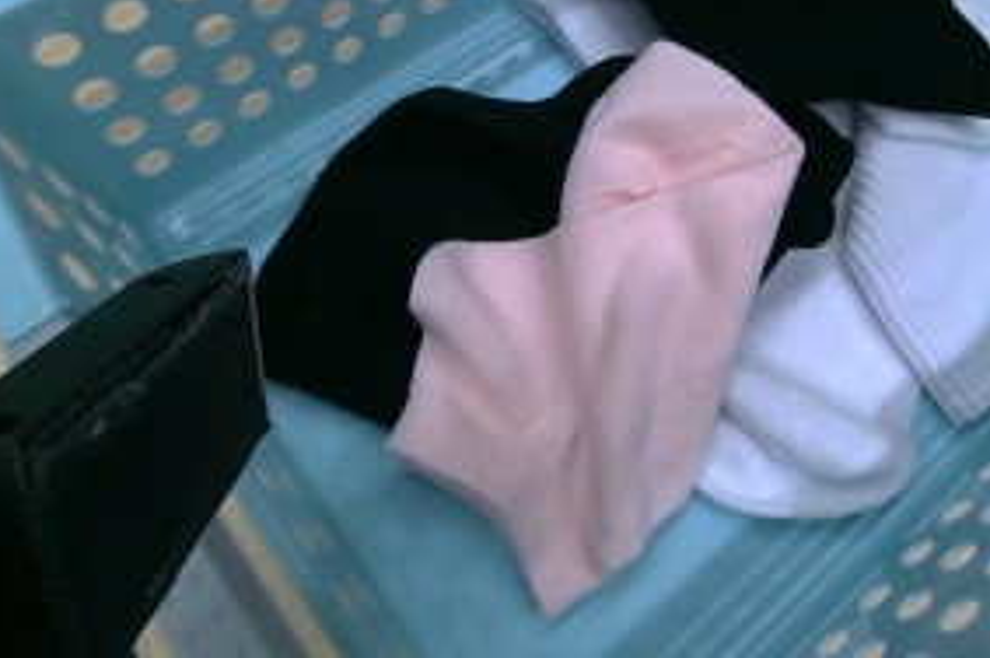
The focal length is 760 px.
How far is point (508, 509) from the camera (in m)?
0.176
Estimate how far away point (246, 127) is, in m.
0.211
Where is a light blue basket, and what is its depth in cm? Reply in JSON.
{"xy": [131, 99], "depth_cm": 17.8}
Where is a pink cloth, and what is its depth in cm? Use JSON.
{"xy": [582, 320], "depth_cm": 19.1}
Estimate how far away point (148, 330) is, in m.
0.072
